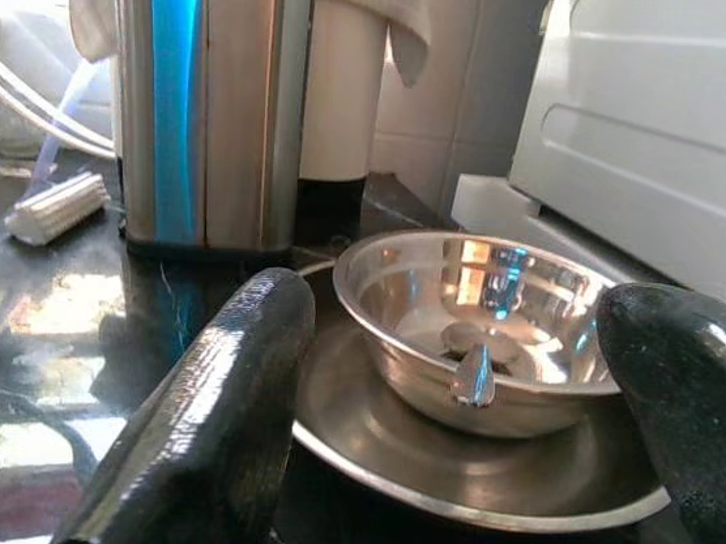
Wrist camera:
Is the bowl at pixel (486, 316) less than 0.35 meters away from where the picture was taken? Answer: Yep.
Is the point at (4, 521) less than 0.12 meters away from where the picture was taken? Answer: Nope.
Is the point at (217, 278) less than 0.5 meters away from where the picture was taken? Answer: Yep.
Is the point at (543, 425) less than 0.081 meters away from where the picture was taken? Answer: Nope.
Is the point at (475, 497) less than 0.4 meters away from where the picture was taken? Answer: Yep.
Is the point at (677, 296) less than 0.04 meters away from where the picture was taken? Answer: Nope.
